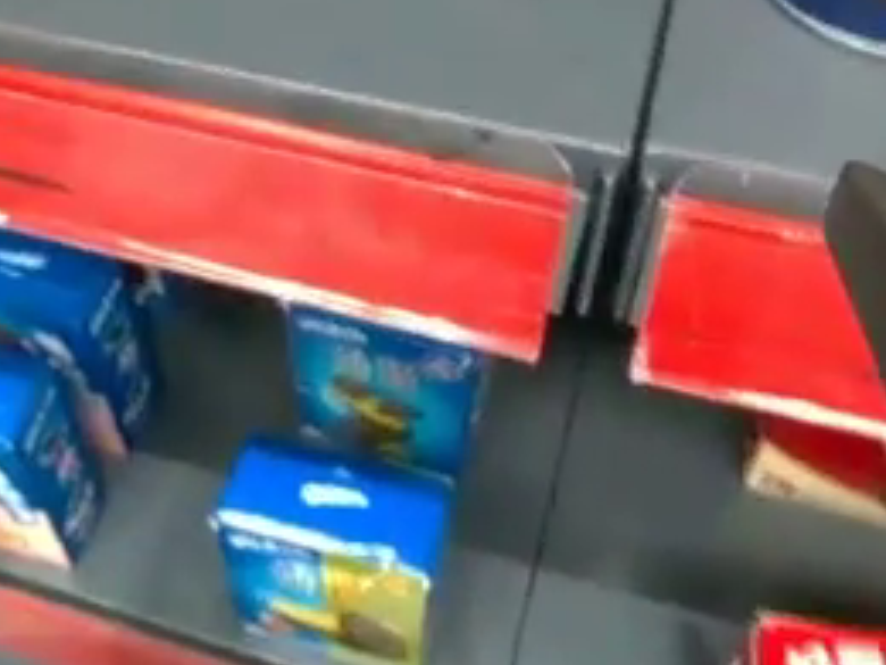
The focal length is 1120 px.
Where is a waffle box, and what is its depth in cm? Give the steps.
Pixel: (328, 520)
Opposite edges: (217, 529), (433, 580)
Span in pixels = √((433 − 217)² + (580 − 529)²) = 222 px
Physical span ≈ 9.0 cm
Depth = focal length × physical span ÷ span in pixels = 1120 × 9.0 ÷ 222 = 45.4 cm
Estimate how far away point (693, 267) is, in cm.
21.7
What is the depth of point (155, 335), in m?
0.629
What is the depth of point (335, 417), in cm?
56.4
